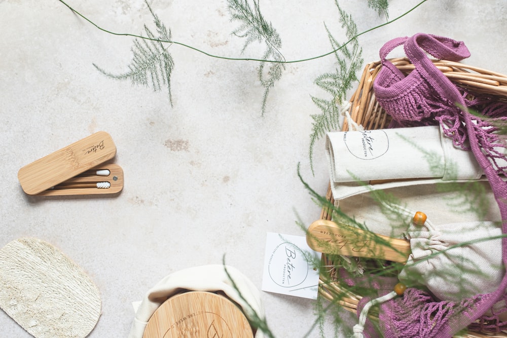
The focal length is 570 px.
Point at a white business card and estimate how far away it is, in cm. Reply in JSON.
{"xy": [290, 266], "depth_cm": 58.1}
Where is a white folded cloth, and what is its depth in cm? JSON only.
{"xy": [395, 159], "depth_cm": 51.0}
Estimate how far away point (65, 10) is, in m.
0.603
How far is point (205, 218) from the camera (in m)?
0.593
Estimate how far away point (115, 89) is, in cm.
59.9
